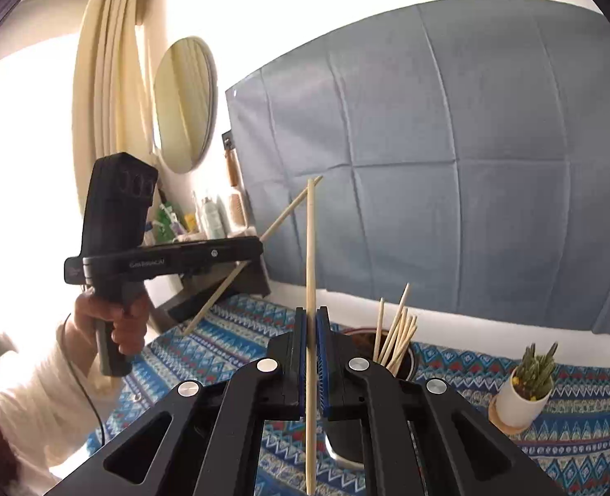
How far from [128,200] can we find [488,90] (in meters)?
0.49

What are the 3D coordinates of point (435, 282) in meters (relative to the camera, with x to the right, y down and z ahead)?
(0.260, 0.068, 0.457)

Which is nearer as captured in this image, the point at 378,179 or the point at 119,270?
the point at 119,270

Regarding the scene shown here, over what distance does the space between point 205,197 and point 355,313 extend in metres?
0.64

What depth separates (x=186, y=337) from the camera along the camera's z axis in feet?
1.88

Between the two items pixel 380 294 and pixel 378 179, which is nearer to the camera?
pixel 378 179

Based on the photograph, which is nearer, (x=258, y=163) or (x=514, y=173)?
(x=514, y=173)

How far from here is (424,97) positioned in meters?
0.34

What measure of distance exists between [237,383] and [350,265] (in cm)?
53.3

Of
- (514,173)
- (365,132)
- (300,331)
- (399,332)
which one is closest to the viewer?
(300,331)

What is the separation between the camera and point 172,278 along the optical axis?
2.230 ft

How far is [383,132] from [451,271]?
0.29 m

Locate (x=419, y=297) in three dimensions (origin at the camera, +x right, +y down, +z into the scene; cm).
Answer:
(24.3, 10.4, 49.5)

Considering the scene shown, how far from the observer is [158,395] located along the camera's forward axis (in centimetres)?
38.6

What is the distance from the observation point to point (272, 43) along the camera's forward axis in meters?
0.48

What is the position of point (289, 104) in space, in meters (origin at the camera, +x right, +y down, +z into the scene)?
(-0.036, -0.334, 0.525)

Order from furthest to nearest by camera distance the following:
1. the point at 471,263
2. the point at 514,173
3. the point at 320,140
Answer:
1. the point at 320,140
2. the point at 471,263
3. the point at 514,173

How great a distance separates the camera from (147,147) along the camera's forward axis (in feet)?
3.48

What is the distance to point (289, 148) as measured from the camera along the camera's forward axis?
0.57m

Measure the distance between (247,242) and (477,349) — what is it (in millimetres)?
527

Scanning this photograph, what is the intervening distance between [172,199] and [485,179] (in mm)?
1228

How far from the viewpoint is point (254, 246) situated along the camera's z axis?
20.9cm

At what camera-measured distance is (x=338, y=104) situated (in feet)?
1.48
